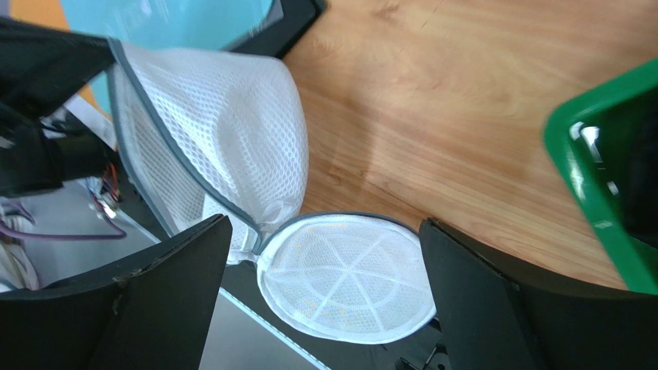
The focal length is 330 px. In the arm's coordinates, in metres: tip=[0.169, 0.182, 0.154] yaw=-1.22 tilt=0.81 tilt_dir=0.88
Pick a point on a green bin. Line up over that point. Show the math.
Green bin: pixel (595, 145)
Going straight down, the gripper lands at: (408, 171)
Offset right in the image ~ 0.118 m
Offset up in the image ~ 0.027 m
Image right, in the arm's axes = (cos(yaw), sin(yaw)) = (cos(-1.22), sin(-1.22)) = (0.344, -0.939)
Image up, in the arm's axes = (-sin(yaw), cos(yaw)) = (0.939, 0.344)
Move = offset right * image right + offset up * image up = 0.118 * (0.344, -0.939) + 0.027 * (0.939, 0.344) = (0.066, -0.102) m
Goal = tip + move = (0.169, 0.182) + (0.066, -0.102) = (0.235, 0.080) m
Distance to move = sqrt(0.066**2 + (-0.102)**2) = 0.121 m
Lined up before moving (within 0.02 m)? 0.121 >= 0.02, so no
